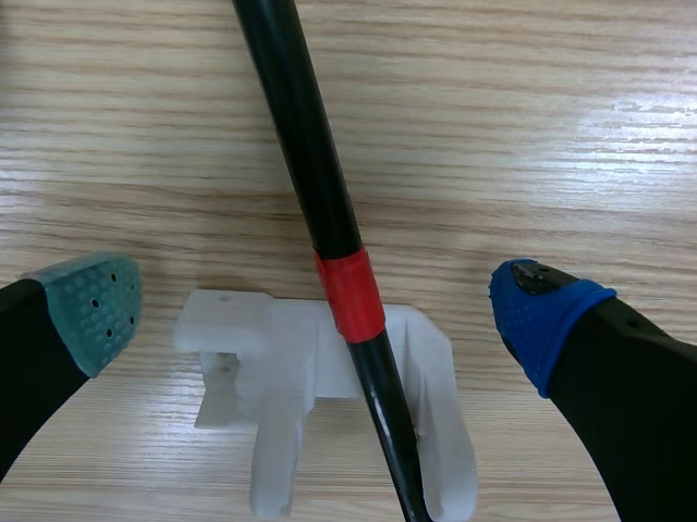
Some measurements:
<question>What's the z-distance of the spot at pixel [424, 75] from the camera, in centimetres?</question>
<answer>11.2 cm</answer>
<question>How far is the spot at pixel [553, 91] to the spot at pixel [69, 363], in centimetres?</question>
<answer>13.6 cm</answer>
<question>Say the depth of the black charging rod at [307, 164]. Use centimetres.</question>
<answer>9.7 cm</answer>
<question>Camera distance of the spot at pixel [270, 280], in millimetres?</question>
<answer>148 mm</answer>
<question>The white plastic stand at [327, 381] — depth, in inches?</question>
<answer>5.4 in</answer>
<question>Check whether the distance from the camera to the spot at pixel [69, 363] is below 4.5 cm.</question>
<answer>nope</answer>
